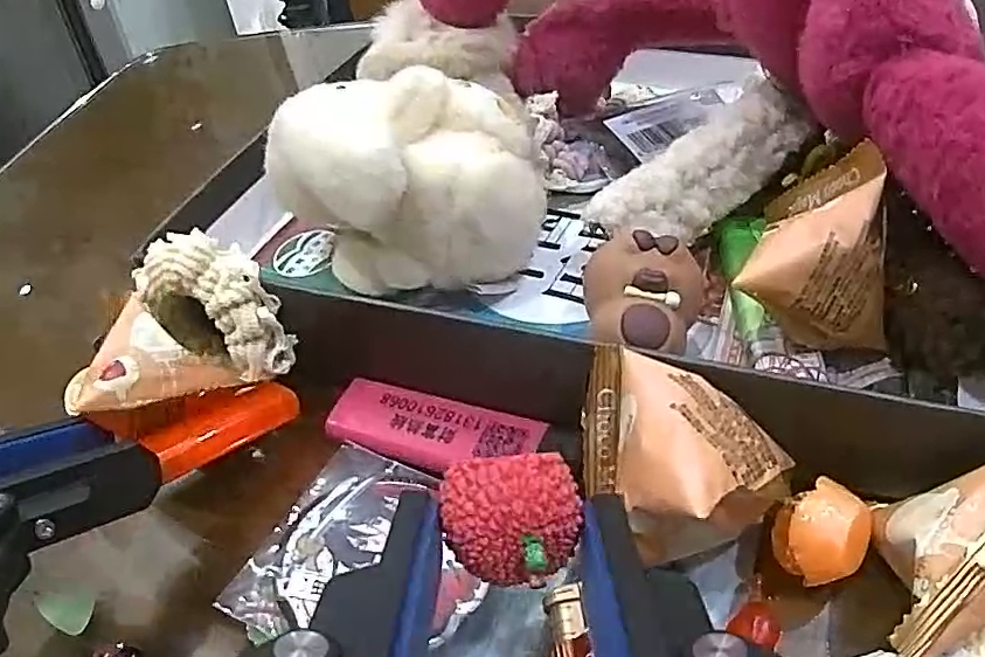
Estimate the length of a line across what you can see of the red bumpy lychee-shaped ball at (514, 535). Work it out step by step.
Actual size ≈ 2.2 cm
Edges: (505, 454), (520, 586)
Size in the image = √((520 - 505)² + (586 - 454)²) = 133 px
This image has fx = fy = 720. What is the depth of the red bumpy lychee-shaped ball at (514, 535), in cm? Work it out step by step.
Depth = focal length · actual size / size in the image = 720 · 2.2 / 133 = 11.9 cm
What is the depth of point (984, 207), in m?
0.140
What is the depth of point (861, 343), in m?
0.185
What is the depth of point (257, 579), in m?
0.177
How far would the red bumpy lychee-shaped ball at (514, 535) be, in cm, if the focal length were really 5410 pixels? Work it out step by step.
Depth = focal length · actual size / size in the image = 5410 · 2.2 / 133 = 89.5 cm
